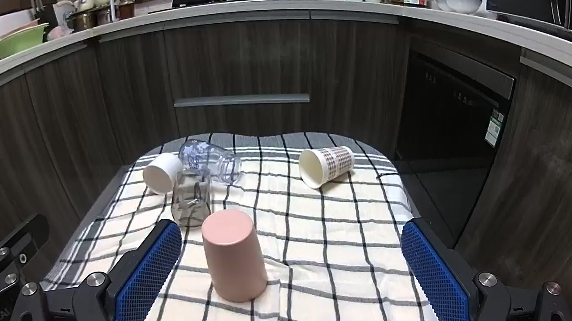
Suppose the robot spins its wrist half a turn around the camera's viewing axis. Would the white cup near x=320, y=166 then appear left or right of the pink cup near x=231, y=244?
Left.
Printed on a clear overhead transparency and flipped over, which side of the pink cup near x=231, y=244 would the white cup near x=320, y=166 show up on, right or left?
Left.
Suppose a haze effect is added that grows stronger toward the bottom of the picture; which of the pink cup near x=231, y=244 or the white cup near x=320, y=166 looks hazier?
The pink cup.
